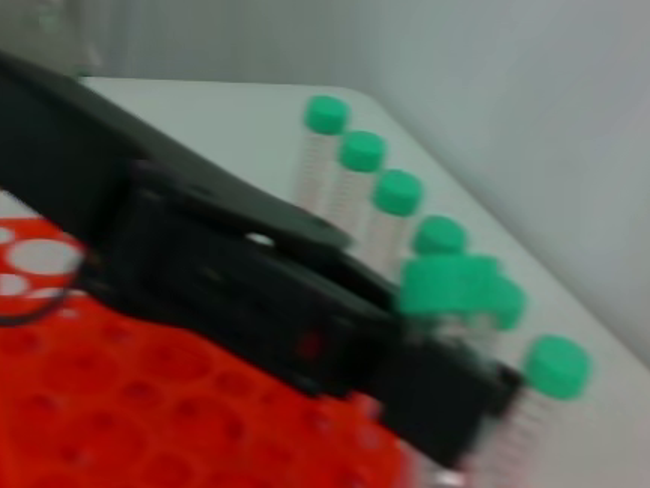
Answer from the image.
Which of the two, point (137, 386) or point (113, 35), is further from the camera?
In this photo, of point (137, 386) and point (113, 35), the more distant one is point (113, 35).
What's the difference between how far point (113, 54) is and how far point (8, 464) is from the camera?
The depth offset of point (113, 54) relative to point (8, 464) is 1050mm.
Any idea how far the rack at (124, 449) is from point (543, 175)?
The actual distance between the rack at (124, 449) and point (543, 175) is close to 337mm.
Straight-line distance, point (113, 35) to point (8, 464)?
The Euclidean distance from point (113, 35) to point (8, 464) measures 1137mm.
